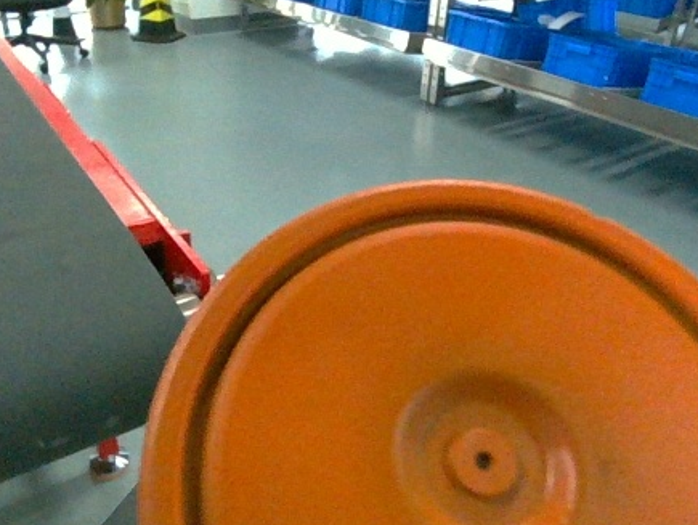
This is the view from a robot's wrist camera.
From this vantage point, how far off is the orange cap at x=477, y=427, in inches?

3.0

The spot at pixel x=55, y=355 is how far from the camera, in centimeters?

43.8

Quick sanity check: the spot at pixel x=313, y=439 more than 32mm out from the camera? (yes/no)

yes

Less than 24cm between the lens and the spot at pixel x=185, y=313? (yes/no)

no

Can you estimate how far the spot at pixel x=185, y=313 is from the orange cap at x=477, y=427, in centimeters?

44.6

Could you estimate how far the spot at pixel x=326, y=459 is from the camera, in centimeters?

7.2

